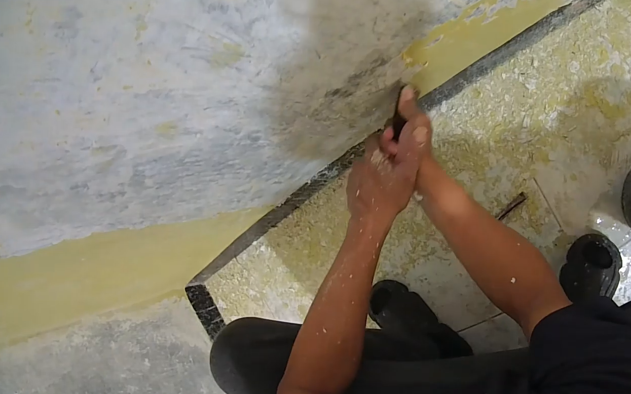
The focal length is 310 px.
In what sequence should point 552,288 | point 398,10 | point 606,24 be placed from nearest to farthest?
point 398,10
point 552,288
point 606,24

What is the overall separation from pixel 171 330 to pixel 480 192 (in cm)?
99.8

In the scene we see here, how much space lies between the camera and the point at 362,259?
35.5 centimetres

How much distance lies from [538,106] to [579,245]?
0.887 ft

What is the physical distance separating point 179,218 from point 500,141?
0.57m

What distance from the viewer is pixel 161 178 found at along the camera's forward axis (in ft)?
1.09

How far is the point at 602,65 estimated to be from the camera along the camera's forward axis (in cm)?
34.0

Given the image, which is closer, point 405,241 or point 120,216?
point 120,216

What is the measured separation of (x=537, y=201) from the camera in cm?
45.6

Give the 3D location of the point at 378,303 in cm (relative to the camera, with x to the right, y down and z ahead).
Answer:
(13.0, 23.3, 64.2)

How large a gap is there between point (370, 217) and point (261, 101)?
0.18m

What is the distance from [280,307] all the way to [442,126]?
26.18 inches

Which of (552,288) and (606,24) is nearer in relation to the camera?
(552,288)

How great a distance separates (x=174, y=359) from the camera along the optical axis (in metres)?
0.85

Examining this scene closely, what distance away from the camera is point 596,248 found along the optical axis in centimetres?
36.5

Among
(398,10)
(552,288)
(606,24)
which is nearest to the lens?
(398,10)

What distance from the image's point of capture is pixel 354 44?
267 millimetres

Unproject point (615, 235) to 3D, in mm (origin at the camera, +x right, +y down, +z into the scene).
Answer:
(536, 76, 363)

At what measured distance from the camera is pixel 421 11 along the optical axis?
249mm

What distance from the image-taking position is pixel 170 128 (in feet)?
0.84

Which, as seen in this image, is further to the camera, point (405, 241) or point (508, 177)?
point (405, 241)

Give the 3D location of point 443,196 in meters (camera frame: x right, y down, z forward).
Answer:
(0.157, 0.000, 0.361)

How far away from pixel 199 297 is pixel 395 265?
0.77 meters
